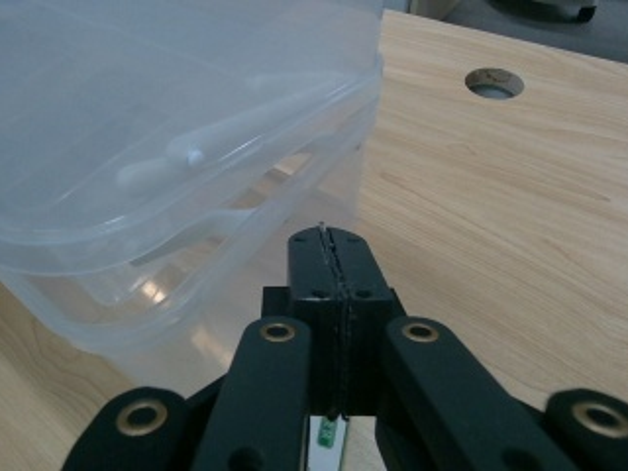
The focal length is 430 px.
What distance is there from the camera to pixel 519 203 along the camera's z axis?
0.30 meters

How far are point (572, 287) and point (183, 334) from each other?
0.23m

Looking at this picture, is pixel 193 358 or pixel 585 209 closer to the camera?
pixel 193 358

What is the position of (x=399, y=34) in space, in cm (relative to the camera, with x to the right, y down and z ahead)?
(8.9, -21.1, 45.2)

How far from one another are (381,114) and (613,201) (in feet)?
0.59

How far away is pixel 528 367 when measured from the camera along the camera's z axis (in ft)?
0.75

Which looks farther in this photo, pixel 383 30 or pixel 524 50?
pixel 383 30

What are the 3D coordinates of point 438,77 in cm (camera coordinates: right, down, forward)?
(11.4, -14.6, 40.0)

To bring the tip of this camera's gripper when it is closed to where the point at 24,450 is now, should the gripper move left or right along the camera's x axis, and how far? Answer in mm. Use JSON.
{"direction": "left", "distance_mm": 149}

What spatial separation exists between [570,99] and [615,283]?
186 millimetres

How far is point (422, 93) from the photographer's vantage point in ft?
1.26

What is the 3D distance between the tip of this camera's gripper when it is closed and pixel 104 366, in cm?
18.3

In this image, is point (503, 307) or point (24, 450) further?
point (503, 307)

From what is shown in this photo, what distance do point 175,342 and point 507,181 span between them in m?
0.25

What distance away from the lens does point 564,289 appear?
25.7 centimetres

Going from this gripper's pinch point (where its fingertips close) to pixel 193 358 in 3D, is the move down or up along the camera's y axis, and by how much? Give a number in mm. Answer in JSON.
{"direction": "down", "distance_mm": 62}

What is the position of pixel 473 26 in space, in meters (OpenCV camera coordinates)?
(0.594, -0.780, 1.621)

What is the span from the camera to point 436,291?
0.26 m

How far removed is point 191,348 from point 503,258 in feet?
0.64

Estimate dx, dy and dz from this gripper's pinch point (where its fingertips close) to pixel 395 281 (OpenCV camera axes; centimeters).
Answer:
(4.7, 2.2, 15.0)

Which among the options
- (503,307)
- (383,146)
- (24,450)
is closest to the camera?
(24,450)

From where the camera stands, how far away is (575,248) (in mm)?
276

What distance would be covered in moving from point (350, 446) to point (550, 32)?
180.0 cm

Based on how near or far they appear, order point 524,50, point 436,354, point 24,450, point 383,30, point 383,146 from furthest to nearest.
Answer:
point 383,30
point 524,50
point 383,146
point 24,450
point 436,354

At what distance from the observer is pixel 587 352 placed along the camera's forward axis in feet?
0.77

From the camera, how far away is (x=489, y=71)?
0.40m

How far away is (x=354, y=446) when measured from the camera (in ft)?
0.68
